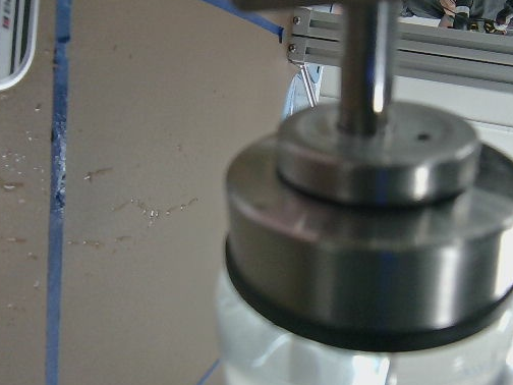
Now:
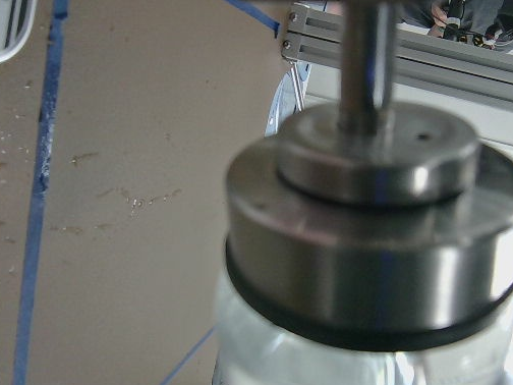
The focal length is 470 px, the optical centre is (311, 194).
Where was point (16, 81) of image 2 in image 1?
[26, 105]
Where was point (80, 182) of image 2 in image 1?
[96, 197]
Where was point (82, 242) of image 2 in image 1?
[103, 255]
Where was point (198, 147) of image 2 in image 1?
[211, 155]
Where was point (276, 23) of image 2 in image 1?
[280, 28]
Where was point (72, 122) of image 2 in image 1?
[84, 140]
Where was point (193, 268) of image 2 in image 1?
[217, 274]
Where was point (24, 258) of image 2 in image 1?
[48, 272]
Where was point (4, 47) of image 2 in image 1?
[10, 73]
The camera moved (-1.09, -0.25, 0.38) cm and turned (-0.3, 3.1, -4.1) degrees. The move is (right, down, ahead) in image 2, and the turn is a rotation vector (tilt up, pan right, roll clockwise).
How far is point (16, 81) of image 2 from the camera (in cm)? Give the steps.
Same point in image 1: (26, 105)
Lens distortion: small
Without the rotation = (26, 105) rotated by (0.3, -3.1, 4.1) degrees = (-3, 77)
Parallax in x = -3 - 16 = -19 px
Pixels from centre = -3 - 311 = -314 px
Depth = (focal length * move right - pixels from centre * move ahead) / parallax = (470 * (-1.09) - (-314) * 0.38) / (-19) = (-512.3 - (-119.32)) / (-19) = -392.98 / (-19) = 20.7 cm
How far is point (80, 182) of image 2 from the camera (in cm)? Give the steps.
Same point in image 1: (96, 197)
Lens distortion: small
Without the rotation = (96, 197) rotated by (0.3, -3.1, 4.1) degrees = (65, 178)
Parallax in x = 65 - 80 = -15 px
Pixels from centre = 65 - 311 = -246 px
Depth = (focal length * move right - pixels from centre * move ahead) / parallax = (470 * (-1.09) - (-246) * 0.38) / (-15) = (-512.3 - (-93.48)) / (-15) = -418.82 / (-15) = 27.9 cm
